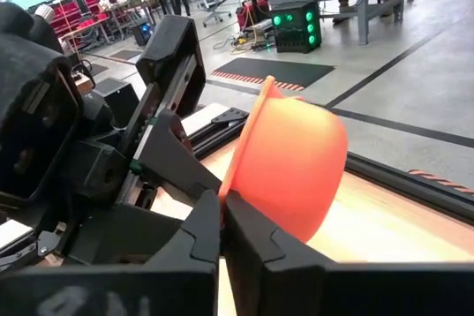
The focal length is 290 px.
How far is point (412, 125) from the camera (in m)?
1.69
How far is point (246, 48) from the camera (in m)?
4.09
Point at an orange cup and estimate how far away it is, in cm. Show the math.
Location: (284, 171)
Opposite edges: (241, 137), (339, 183)
Apparent size = sqrt((339 - 241)**2 + (183 - 137)**2) = 108 px
True size ~ 4.2 cm
Depth = focal length * true size / apparent size = 290 * 4.2 / 108 = 11.3 cm
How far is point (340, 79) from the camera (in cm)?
245.8
